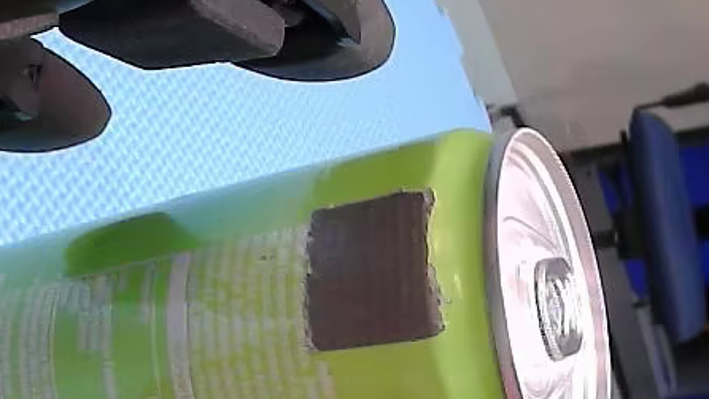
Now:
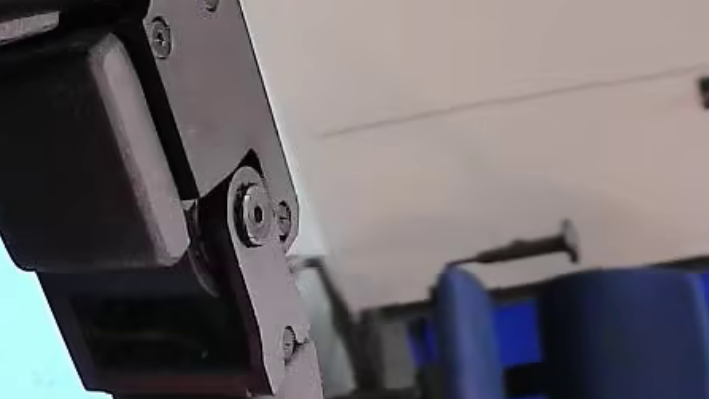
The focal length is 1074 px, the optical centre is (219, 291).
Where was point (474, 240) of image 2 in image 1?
[657, 84]
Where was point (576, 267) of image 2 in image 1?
out of view
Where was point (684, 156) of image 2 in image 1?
out of view
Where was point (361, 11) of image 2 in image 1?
out of view
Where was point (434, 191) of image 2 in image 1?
[616, 36]
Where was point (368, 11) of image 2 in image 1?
out of view
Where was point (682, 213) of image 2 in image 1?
out of view
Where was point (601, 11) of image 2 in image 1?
out of view
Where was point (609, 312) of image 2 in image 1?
out of view
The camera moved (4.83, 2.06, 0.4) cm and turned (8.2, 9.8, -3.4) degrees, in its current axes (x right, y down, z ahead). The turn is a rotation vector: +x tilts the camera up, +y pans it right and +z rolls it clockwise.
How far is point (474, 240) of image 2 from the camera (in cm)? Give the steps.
Same point in image 1: (657, 84)
Lens distortion: too large to triangulate
Estimated depth ≈ 261.6 cm
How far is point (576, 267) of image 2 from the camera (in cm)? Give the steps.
Same point in image 1: out of view, so can't triangulate
Estimated depth ≈ 255.6 cm
